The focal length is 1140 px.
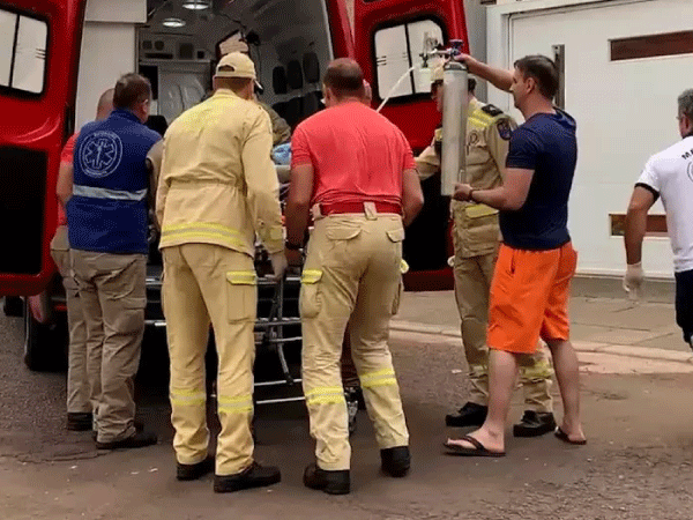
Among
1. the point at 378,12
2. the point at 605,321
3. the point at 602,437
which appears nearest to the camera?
the point at 602,437

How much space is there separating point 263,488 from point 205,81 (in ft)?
20.9

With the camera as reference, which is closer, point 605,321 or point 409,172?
point 409,172

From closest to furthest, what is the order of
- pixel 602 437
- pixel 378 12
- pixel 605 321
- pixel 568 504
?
pixel 568 504 → pixel 602 437 → pixel 378 12 → pixel 605 321

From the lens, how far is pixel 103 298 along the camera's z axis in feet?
18.5

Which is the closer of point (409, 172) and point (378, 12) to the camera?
point (409, 172)

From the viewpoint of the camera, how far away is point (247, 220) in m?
4.91

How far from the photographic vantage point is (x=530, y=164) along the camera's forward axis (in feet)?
17.0

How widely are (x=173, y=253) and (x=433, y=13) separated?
2.80 m

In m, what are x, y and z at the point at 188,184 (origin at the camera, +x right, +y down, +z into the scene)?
(-0.67, -0.32, 4.88)

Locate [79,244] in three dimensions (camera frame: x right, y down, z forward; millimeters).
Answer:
(-1307, -76, 5632)

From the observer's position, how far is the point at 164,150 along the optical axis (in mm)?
4982

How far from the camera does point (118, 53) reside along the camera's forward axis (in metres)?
6.99

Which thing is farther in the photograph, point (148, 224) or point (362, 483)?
point (148, 224)

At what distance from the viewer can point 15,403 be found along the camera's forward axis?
6746 millimetres

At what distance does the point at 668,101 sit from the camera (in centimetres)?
1022

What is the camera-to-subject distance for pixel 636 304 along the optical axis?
9.95 meters

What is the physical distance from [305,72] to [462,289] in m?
3.01

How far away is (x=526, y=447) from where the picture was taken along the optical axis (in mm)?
5468

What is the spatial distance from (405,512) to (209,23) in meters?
6.31

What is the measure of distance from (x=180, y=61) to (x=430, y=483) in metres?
6.55

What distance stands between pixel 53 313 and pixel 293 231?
245cm

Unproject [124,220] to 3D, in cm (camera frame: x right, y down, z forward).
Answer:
(-108, -19, 560)
